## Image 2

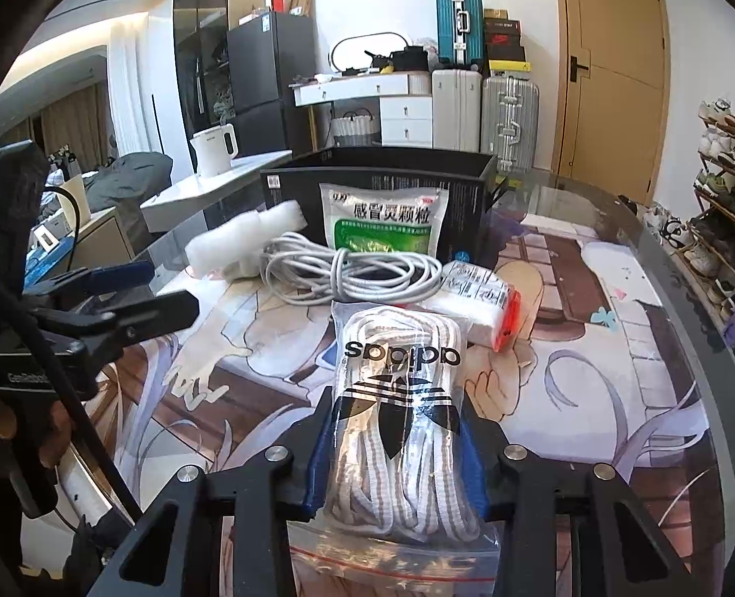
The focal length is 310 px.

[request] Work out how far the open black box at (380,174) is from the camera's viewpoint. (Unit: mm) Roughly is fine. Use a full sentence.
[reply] The open black box at (380,174) is at a depth of 186 millimeters.
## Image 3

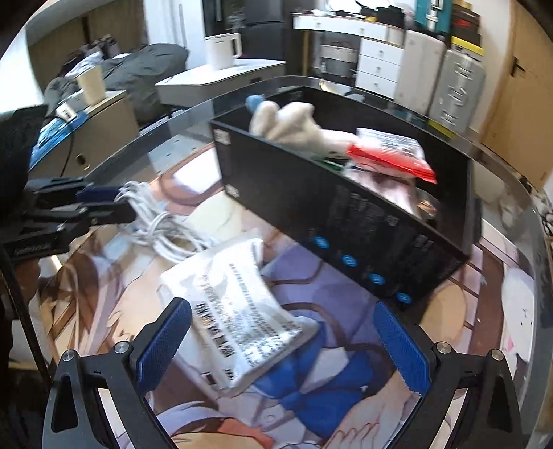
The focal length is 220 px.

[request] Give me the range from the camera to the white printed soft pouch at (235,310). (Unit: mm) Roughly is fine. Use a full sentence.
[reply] Relative to the camera, the white printed soft pouch at (235,310) sits at a depth of 112 millimeters.
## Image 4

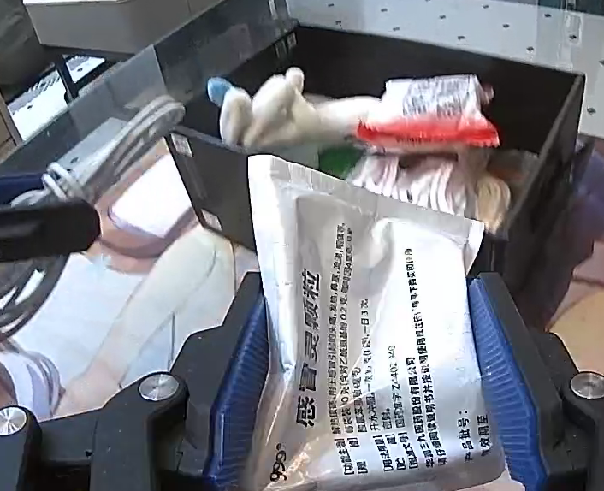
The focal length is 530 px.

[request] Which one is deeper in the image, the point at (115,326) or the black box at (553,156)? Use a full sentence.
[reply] Between the point at (115,326) and the black box at (553,156), the one that lies farther from the camera is the point at (115,326).
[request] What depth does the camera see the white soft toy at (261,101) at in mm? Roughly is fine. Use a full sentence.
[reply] The white soft toy at (261,101) is at a depth of 237 millimeters.
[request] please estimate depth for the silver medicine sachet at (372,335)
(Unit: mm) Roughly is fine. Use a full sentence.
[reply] The silver medicine sachet at (372,335) sits 113 millimeters from the camera.
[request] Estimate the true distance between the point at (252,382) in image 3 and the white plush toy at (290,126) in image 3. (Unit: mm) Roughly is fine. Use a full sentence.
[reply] Measured in 3D, the distance from the point at (252,382) in image 3 to the white plush toy at (290,126) in image 3 is 160 millimeters.
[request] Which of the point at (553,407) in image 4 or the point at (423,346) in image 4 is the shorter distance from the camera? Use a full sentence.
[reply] Measured from the camera, the closer of the point at (553,407) in image 4 and the point at (423,346) in image 4 is the point at (553,407) in image 4.
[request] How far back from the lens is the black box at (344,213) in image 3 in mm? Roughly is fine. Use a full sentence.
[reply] The depth of the black box at (344,213) in image 3 is 110 millimeters.
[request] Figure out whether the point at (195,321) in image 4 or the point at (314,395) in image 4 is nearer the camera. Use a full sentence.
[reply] Between the point at (314,395) in image 4 and the point at (195,321) in image 4, the one that comes first in depth is the point at (314,395) in image 4.
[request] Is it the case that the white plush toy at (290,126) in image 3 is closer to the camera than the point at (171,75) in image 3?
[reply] yes
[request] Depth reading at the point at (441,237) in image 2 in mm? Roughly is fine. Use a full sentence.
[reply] In camera coordinates, the point at (441,237) in image 2 has a depth of 193 millimeters.
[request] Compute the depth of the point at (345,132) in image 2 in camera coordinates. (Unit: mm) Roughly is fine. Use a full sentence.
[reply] Measured from the camera, the point at (345,132) in image 2 is 1974 millimeters away.
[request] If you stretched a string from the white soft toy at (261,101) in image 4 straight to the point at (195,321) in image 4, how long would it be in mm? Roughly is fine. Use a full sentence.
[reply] The real-world distance between the white soft toy at (261,101) in image 4 and the point at (195,321) in image 4 is approximately 112 millimeters.
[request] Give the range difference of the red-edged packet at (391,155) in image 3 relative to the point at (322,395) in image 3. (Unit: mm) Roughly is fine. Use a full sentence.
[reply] The offset in depth of the red-edged packet at (391,155) in image 3 relative to the point at (322,395) in image 3 is 31 millimeters.
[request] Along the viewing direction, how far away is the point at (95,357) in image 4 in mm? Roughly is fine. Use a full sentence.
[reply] The point at (95,357) in image 4 lies at roughly 252 millimeters from the camera.
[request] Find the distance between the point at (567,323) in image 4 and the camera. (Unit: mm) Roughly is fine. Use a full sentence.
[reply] The point at (567,323) in image 4 has a depth from the camera of 212 millimeters.
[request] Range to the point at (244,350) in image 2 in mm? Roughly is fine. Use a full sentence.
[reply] The estimated depth of the point at (244,350) in image 2 from the camera is 176 millimeters.
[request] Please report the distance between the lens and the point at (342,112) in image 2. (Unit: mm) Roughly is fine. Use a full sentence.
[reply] The point at (342,112) in image 2 is at a depth of 2223 millimeters.
